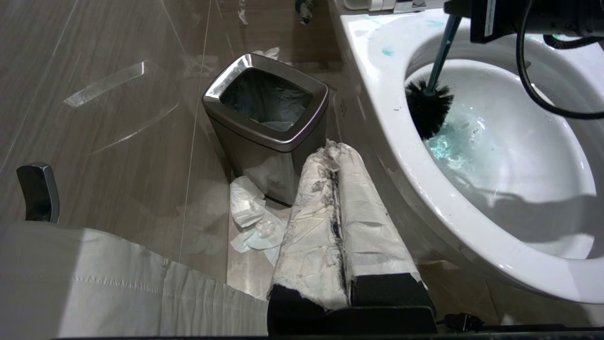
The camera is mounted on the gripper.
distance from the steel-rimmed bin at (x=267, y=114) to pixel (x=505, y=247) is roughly 23.0 inches
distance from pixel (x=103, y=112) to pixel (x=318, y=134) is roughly 16.1 inches
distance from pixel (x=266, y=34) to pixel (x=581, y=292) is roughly 38.8 inches
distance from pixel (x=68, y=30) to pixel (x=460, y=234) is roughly 18.2 inches
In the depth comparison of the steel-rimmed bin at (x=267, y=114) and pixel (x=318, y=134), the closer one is pixel (x=318, y=134).
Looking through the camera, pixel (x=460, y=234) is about 14.0 inches away.
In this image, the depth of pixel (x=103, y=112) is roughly 13.3 inches.
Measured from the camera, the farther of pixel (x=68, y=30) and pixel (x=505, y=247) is pixel (x=505, y=247).
